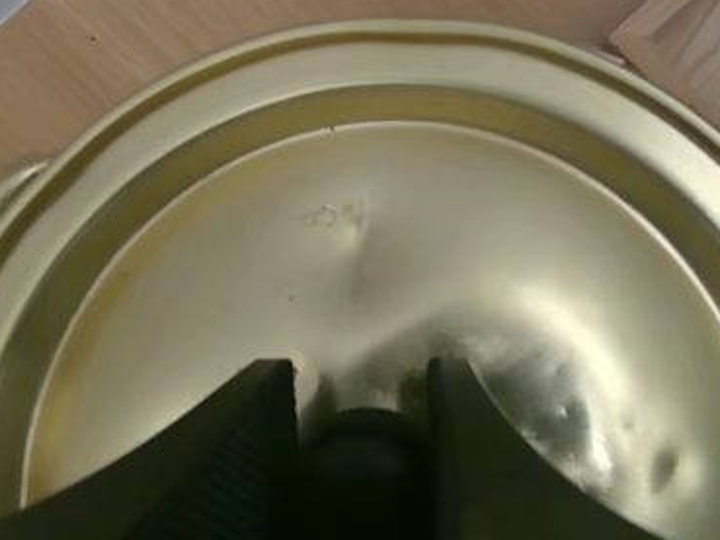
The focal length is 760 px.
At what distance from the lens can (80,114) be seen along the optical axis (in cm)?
25.4

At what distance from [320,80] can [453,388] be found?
0.063m

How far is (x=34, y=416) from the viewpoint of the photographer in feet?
0.500

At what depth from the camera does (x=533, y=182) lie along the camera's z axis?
0.460 feet

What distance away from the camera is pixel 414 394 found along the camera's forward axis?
0.457 feet

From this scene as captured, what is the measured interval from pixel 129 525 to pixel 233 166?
8.4 cm

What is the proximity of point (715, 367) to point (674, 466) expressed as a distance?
0.020 m

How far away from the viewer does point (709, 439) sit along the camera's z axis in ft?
0.448

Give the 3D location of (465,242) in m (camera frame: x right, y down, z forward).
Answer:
(0.020, -0.005, 0.140)

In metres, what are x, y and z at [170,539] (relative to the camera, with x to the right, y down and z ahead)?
(-0.019, 0.027, 0.082)

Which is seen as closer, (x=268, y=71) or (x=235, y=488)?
(x=235, y=488)

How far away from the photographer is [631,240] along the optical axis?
13.8 centimetres

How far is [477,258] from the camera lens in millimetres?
140

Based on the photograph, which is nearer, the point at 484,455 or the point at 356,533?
the point at 484,455

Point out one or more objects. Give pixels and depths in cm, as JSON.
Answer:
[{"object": "gold lid", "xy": [391, 303], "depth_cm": 14.2}]

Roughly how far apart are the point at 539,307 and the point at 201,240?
0.065m

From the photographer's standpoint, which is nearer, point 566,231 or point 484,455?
point 484,455

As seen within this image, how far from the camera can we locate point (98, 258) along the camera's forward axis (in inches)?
5.89
